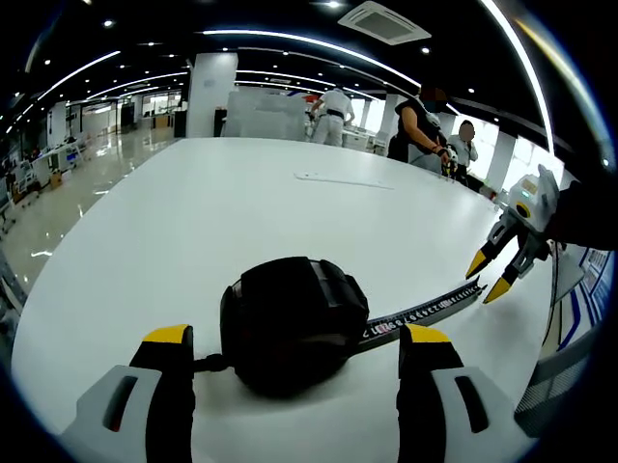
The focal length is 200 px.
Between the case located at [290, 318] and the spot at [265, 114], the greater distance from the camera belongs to the spot at [265, 114].
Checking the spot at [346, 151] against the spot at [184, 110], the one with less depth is the spot at [346, 151].
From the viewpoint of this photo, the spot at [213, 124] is 400.8 centimetres away.
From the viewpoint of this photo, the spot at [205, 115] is 378.6 centimetres away.
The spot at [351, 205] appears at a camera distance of 40.0 centimetres.
